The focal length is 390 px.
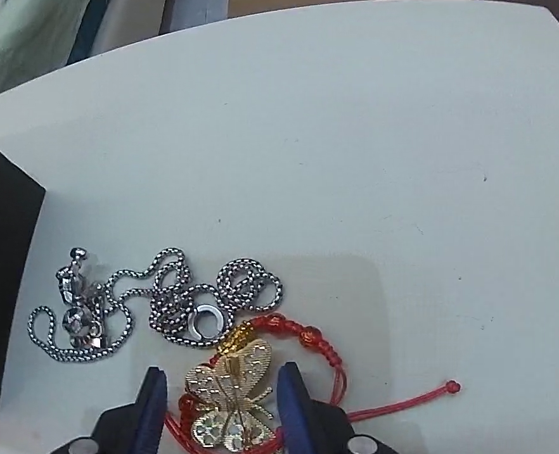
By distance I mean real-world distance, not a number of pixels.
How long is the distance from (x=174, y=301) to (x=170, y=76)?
12.3 cm

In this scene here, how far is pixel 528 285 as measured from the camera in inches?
4.85

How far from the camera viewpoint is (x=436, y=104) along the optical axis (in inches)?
6.32

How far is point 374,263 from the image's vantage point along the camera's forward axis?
136 millimetres

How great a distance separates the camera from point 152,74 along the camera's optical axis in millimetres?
197

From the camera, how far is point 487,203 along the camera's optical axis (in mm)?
139

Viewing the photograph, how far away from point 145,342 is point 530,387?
0.473 feet

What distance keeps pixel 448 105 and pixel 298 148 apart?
0.239ft

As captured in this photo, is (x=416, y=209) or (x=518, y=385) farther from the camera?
(x=416, y=209)

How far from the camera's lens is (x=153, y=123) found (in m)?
0.180

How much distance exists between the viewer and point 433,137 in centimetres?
15.4

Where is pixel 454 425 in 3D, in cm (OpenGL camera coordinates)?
(6.1, -6.3, -10.8)

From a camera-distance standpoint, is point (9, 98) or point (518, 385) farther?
point (9, 98)

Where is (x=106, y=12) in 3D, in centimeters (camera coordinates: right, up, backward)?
(-27.7, 38.2, -55.2)

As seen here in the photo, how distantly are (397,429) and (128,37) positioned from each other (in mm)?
709

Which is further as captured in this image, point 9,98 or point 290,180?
point 9,98

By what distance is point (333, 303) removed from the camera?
133mm
